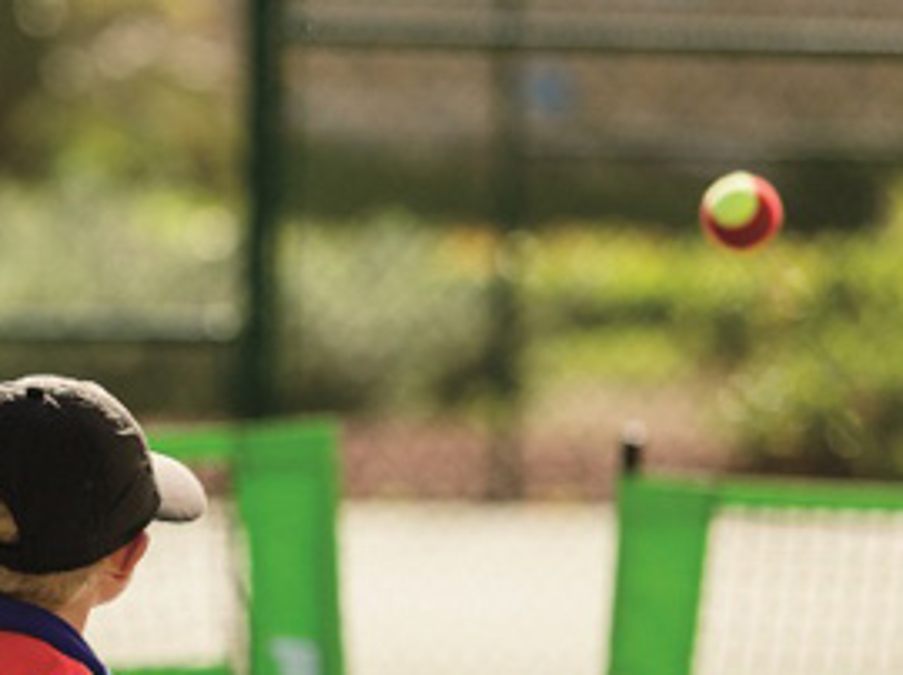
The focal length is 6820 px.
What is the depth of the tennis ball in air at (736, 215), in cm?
1381.2
